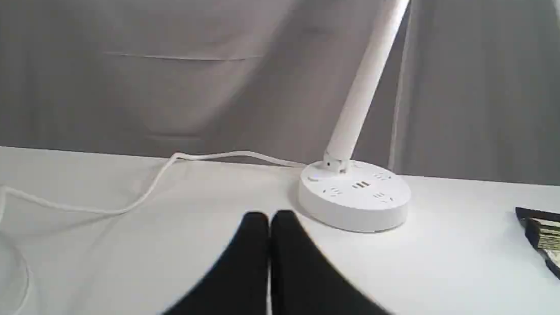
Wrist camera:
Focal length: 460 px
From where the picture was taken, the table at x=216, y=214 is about 22.4in away.
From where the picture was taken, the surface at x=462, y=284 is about 19.3in away.
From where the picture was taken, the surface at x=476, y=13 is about 53.3in away.
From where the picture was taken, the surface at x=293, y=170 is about 27.7in away.
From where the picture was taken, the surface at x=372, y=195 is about 23.0in away.
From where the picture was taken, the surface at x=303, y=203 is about 23.4in away.
